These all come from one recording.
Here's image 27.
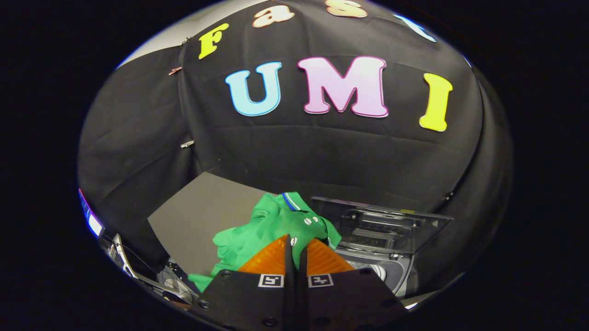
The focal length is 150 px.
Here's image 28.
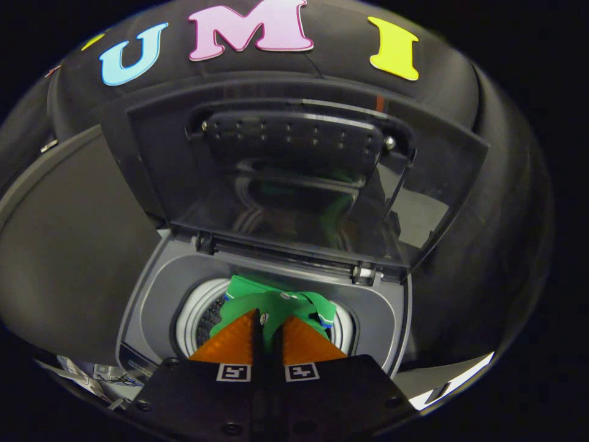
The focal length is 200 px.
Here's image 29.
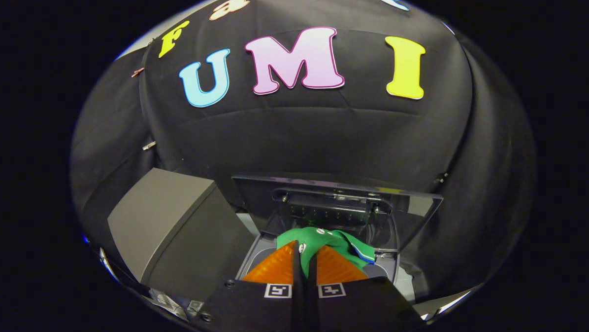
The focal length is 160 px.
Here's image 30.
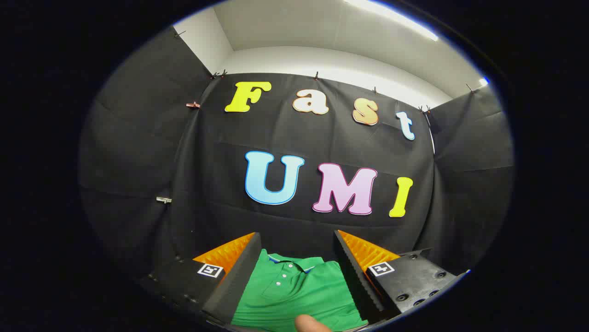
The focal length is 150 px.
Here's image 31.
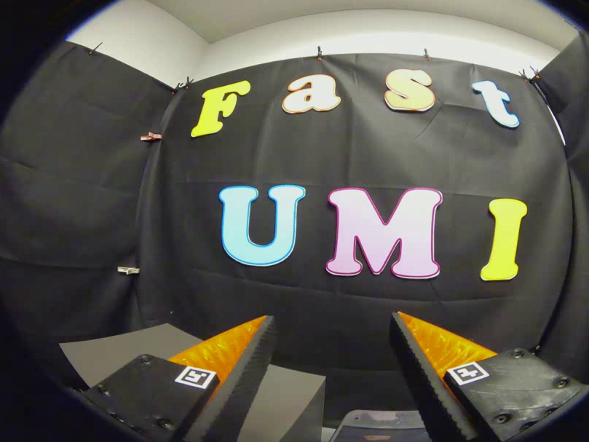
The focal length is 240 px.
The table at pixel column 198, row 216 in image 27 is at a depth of 32.0 cm.
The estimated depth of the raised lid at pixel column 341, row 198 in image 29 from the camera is 24.5 cm.
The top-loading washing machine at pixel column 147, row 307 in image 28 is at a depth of 19.0 cm.
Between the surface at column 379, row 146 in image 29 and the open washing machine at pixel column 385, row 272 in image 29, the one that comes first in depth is the open washing machine at pixel column 385, row 272 in image 29.
